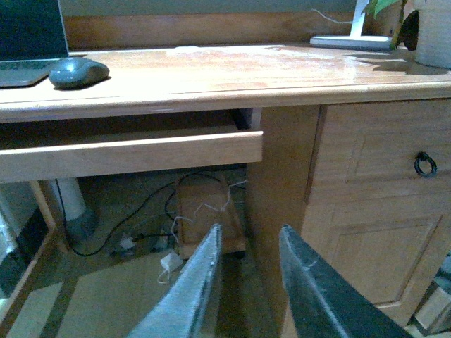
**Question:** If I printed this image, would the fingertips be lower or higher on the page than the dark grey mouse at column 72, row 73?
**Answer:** The fingertips are lower in the image.

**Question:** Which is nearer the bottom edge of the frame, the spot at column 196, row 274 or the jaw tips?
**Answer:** The spot at column 196, row 274 is nearer the bottom of the frame than the jaw tips.

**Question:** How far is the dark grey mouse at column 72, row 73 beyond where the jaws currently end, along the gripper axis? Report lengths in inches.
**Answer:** 13.2 inches in the pointing direction.

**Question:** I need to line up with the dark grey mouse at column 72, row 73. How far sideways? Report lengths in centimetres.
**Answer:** It comes to 22.6 centimetres left.

